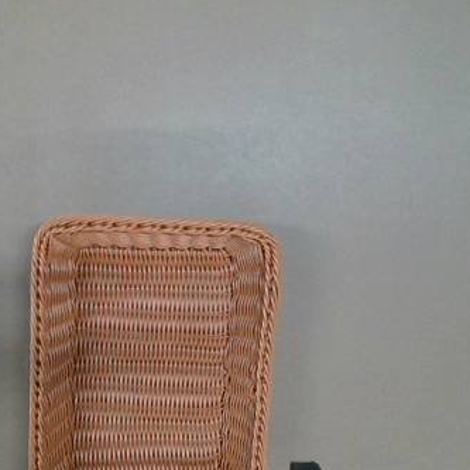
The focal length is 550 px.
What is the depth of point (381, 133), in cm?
57.2
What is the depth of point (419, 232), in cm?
58.8
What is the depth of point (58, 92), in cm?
56.3
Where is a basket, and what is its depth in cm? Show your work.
Location: (155, 378)
Opposite edges: (31, 376), (268, 382)
Size in pixels = √((268 - 31)² + (382 - 376)²) = 237 px
Real size ≈ 23.8 cm
Depth = focal length × real size / size in pixels = 550 × 23.8 / 237 = 55.2 cm
